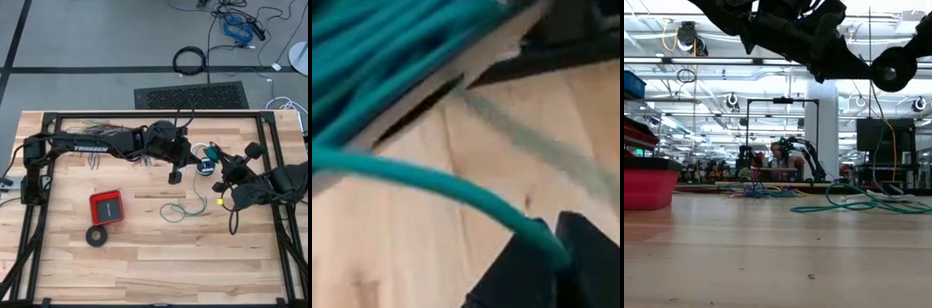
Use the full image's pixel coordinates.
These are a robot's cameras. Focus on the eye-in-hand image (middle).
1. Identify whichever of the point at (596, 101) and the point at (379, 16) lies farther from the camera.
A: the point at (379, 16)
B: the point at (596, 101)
B
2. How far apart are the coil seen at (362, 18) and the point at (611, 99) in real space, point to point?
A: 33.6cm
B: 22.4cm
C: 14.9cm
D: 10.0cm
A
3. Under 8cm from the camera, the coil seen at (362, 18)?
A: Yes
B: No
B
